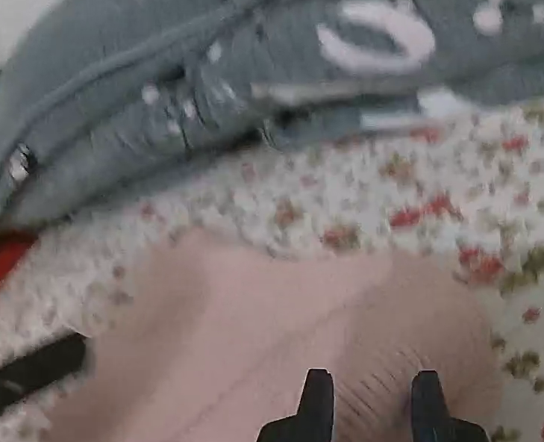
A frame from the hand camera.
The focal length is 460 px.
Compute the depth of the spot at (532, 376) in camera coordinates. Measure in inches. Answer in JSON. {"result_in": 6.2}
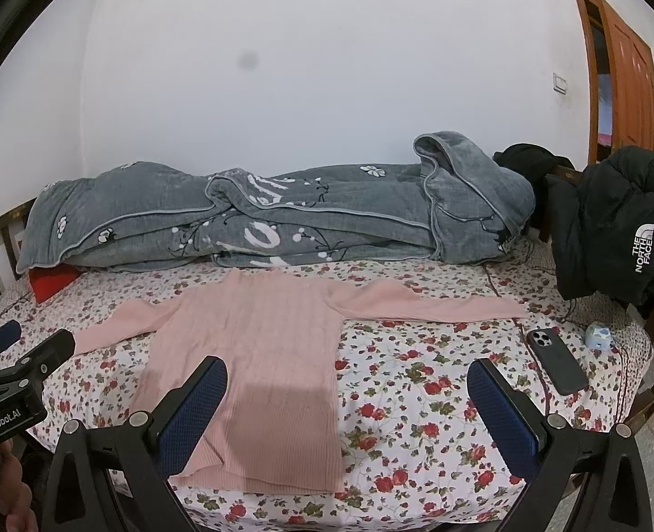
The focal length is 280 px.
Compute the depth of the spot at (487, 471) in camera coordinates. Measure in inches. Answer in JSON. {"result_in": 9.1}
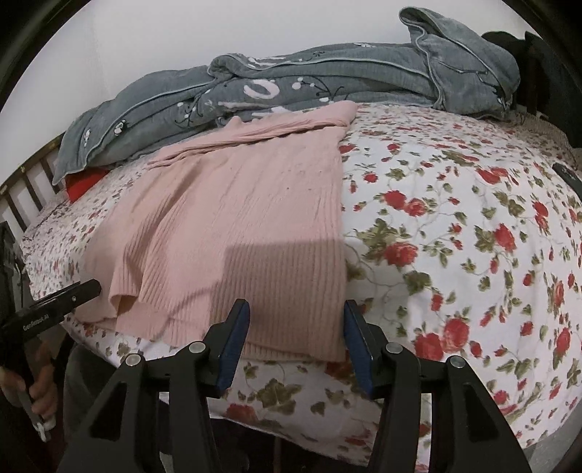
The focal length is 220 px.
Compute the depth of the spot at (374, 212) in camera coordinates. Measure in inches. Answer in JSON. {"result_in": 5.4}
